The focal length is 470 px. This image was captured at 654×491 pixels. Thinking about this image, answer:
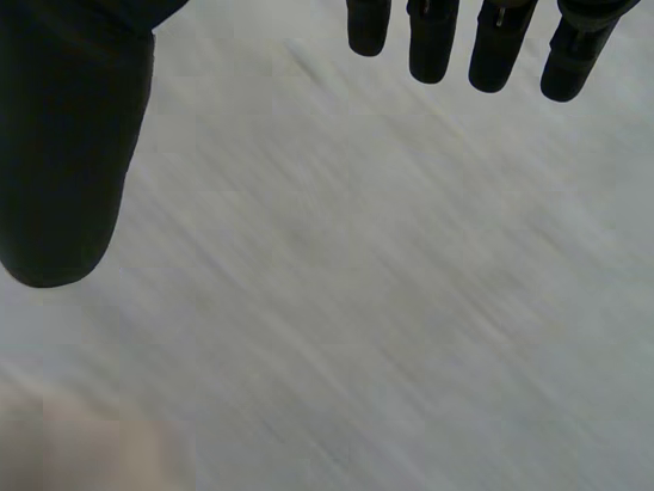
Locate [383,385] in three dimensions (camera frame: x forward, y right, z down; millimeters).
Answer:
(612, 74, 182)

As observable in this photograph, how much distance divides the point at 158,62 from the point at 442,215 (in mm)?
428

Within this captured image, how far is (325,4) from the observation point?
0.644m

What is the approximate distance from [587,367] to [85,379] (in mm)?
660

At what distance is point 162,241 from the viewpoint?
605 millimetres

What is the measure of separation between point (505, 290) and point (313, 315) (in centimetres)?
26.4

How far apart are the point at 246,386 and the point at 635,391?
0.535 meters

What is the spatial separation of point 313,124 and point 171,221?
0.224 m

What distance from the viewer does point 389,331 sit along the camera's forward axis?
2.027ft

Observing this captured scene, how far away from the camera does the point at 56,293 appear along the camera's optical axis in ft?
1.942

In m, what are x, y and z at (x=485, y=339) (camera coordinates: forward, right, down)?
(0.626, 0.214, 0.127)

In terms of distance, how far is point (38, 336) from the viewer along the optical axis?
586 mm

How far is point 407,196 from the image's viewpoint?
0.634 metres

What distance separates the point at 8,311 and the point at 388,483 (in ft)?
1.709

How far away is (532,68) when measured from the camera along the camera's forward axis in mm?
661

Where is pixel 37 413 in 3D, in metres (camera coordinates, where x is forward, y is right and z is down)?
(0.579, -0.351, 0.204)

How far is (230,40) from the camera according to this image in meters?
0.631

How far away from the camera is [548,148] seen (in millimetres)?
653
